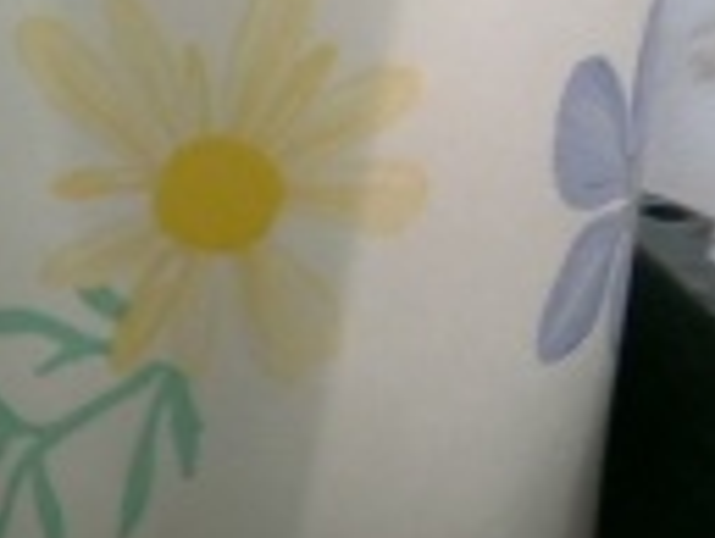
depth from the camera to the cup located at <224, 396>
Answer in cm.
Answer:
5.9 centimeters or so.
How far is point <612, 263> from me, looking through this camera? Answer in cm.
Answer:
Looks like 7.1 centimeters.
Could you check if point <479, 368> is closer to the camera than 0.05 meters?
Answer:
no
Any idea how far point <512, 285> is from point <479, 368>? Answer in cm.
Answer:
About 0.4 centimeters.
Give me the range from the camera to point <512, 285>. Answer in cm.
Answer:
Around 6.3 centimeters.
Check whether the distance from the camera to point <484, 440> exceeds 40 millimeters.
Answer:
yes
